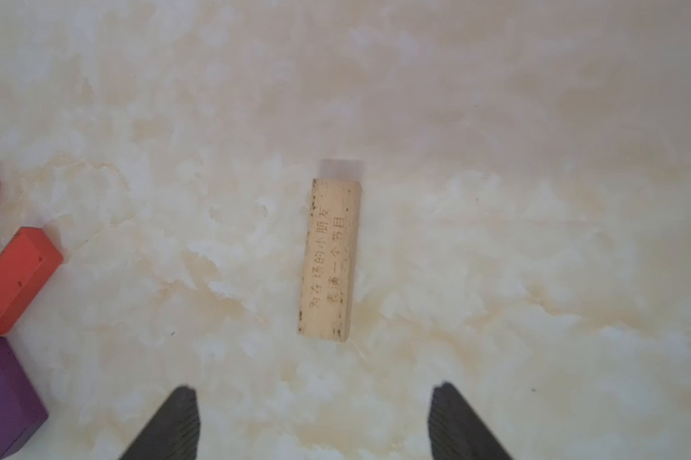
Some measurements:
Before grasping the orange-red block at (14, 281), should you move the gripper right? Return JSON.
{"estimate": false}
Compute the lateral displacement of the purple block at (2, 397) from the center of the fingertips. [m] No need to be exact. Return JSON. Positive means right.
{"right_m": -0.18}
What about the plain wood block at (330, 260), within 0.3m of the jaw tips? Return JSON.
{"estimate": true}
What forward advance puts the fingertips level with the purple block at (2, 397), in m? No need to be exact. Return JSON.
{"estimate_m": 0.10}
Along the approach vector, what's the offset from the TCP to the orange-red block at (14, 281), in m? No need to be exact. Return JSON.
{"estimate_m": 0.14}
